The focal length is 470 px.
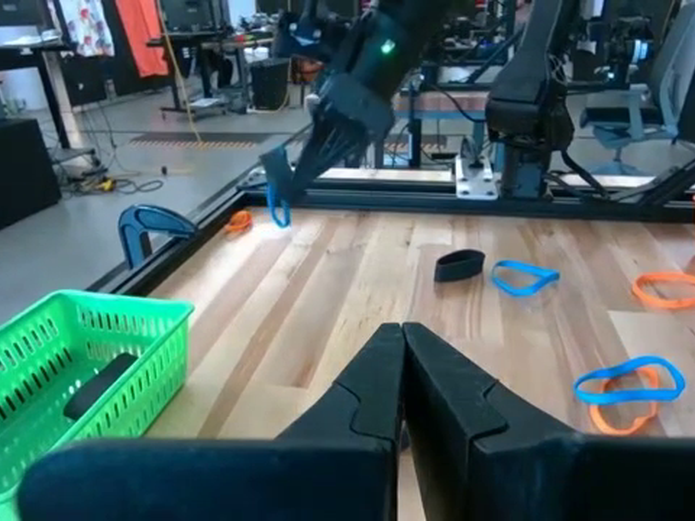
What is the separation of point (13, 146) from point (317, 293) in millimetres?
3385

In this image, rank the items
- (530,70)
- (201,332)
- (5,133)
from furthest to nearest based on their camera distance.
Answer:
(5,133), (530,70), (201,332)

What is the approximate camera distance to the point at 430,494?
0.079 meters

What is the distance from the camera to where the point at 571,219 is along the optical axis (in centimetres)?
55.6

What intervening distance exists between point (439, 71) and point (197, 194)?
7.346 ft

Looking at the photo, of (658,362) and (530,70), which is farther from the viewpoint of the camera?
(530,70)

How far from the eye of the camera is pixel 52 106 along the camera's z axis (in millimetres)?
3961

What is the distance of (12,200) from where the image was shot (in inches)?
119.31

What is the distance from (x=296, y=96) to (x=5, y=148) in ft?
12.497

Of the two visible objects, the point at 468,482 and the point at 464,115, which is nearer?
the point at 468,482

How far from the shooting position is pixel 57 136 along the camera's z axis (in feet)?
13.429

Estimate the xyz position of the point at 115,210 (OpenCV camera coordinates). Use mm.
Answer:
(-1570, -338, 3212)

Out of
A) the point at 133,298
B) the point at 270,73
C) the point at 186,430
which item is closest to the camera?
the point at 186,430

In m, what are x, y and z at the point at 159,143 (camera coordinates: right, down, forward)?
(-1.868, -1.163, 4.732)

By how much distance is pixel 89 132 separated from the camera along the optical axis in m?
4.698

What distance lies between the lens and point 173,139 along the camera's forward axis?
491.9 centimetres

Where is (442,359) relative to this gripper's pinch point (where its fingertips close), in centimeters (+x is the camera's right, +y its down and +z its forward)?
(0.3, -0.2, -2.6)

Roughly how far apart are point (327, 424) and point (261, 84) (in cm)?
612.4

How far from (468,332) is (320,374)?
4.81 inches

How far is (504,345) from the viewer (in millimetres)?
351

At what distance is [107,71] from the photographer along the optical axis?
5.226m

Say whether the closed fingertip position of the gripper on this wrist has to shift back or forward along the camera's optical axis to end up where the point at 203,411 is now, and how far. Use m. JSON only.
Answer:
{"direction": "forward", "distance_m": 0.197}

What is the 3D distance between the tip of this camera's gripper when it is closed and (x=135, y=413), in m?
0.224

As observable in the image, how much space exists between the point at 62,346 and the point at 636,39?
1.549m

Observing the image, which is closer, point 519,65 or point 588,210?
point 519,65

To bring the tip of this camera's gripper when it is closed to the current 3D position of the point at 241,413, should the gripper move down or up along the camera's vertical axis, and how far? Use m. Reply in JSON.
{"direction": "down", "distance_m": 0.078}

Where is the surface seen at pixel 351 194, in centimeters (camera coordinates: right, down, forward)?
(0.5, -8.6, 61.8)
